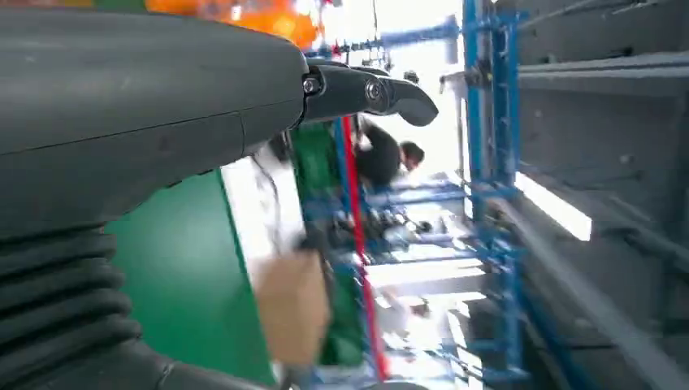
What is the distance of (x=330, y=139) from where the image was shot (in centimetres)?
228.1
